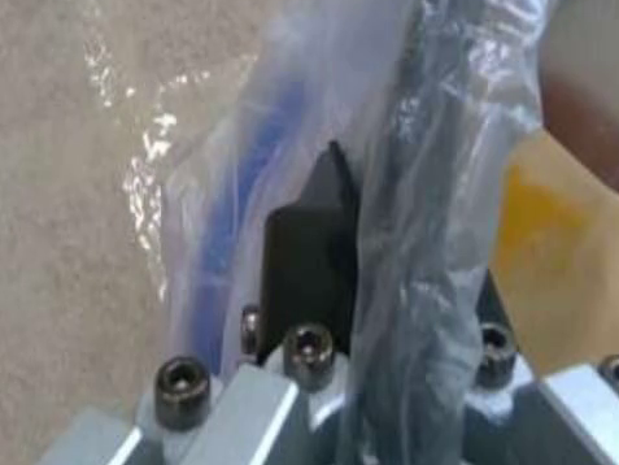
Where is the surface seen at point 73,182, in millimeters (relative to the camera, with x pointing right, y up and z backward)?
(-177, 29, -470)

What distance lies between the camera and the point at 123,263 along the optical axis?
0.47 metres

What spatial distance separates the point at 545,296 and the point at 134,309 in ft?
1.20

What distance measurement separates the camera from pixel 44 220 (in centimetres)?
45.6

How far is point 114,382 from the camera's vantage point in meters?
0.45

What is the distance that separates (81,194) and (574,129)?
0.37 meters

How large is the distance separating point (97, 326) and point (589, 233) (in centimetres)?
37.6

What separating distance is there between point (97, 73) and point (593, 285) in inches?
16.96

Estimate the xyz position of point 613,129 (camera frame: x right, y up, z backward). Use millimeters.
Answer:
(93, 24, -193)

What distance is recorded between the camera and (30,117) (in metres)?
0.47

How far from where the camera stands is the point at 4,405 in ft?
1.38

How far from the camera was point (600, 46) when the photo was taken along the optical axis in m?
0.17

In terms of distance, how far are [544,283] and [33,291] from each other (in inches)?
15.00

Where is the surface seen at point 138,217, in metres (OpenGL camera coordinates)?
(-0.131, 0.009, -0.485)

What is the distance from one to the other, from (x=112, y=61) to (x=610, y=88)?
1.343 feet

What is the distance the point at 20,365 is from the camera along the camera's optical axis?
42.9cm

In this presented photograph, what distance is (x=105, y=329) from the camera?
45.7 centimetres

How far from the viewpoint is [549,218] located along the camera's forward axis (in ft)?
0.53
